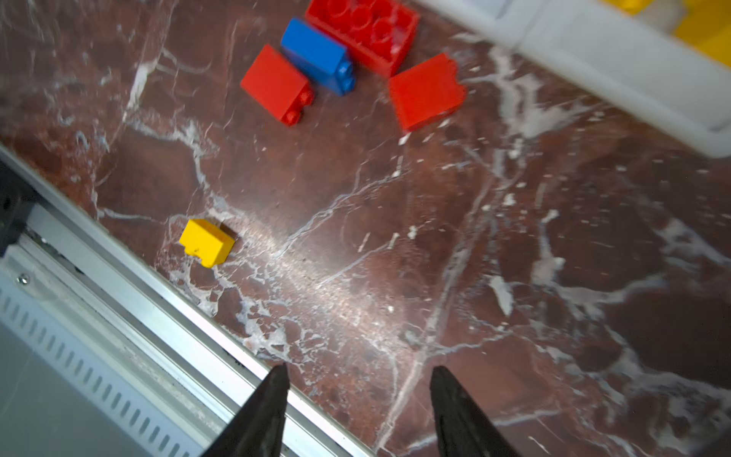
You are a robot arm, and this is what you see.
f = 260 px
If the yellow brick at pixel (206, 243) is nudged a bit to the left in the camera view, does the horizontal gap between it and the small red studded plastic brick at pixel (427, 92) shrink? No.
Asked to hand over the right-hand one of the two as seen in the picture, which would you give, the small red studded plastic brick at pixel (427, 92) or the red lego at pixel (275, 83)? The small red studded plastic brick.
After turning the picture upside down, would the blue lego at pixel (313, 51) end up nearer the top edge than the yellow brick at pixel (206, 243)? No.
